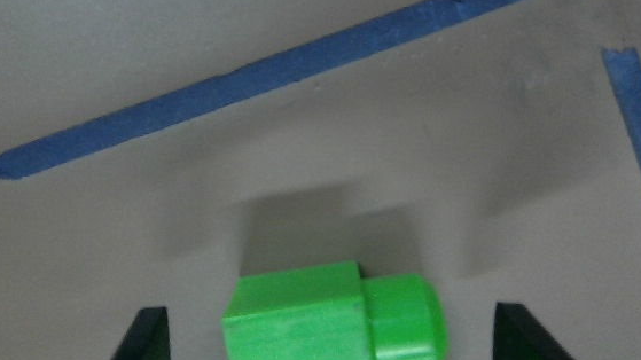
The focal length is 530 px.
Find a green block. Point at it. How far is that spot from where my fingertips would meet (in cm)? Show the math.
Where the fingertips would meet: pixel (328, 318), depth ≈ 16.0 cm
Green block: pixel (318, 333), depth ≈ 13.7 cm
Forward = object depth − fingertip depth = 13.7 − 16.0 = -2.3 cm
Right of the fingertips ≈ -0.4 cm
Down from the fingertips ≈ -0.4 cm
Total distance = √(forward² + right² + down²) = √((-2.3)² + (-0.4)² + (-0.4)²) = 2.4 cm
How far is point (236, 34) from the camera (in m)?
0.168
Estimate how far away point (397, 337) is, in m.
0.140
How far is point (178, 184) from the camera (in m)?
0.172
